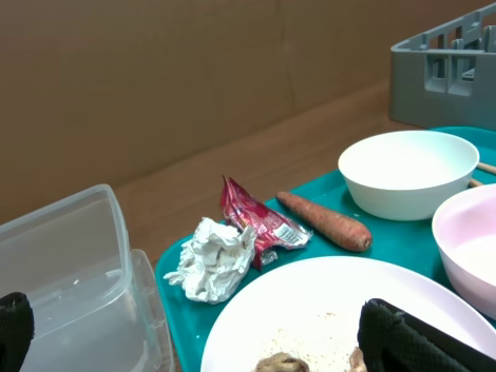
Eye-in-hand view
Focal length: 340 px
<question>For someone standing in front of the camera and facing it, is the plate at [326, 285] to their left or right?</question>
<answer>Left</answer>
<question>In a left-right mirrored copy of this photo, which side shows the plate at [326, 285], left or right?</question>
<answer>Left</answer>
